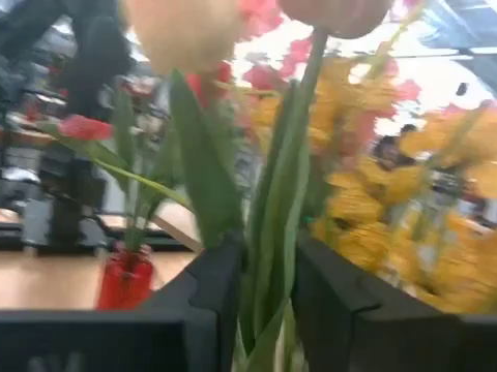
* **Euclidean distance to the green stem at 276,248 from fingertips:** 18mm
